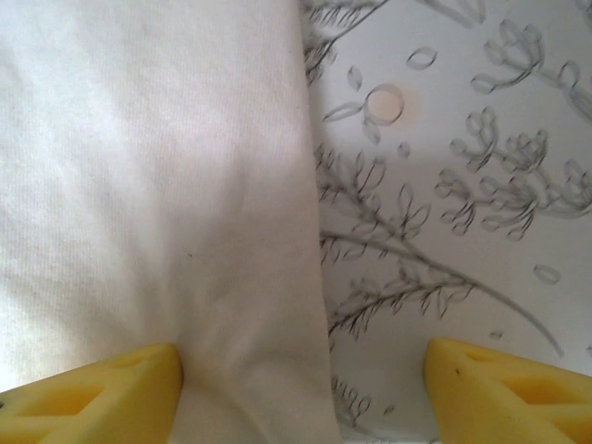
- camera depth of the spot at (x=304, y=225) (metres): 0.089
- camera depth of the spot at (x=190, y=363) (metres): 0.095
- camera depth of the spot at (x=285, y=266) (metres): 0.090
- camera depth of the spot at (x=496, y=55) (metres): 0.084
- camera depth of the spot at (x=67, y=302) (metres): 0.092
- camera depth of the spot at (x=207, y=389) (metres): 0.096
